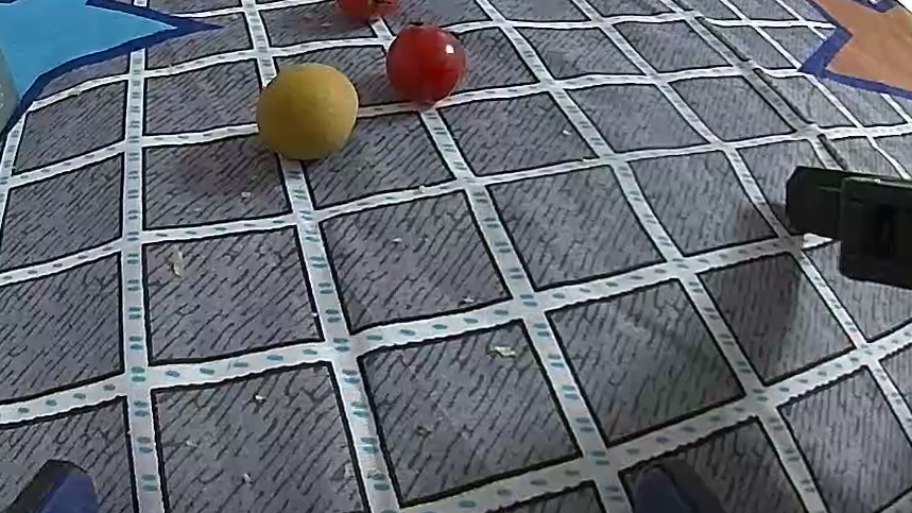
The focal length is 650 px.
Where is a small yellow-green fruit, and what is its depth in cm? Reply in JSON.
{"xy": [305, 115], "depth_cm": 15.8}
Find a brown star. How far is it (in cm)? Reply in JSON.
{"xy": [883, 48], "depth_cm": 23.4}
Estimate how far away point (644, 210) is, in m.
0.159
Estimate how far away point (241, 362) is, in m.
0.132
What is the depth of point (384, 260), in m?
0.149
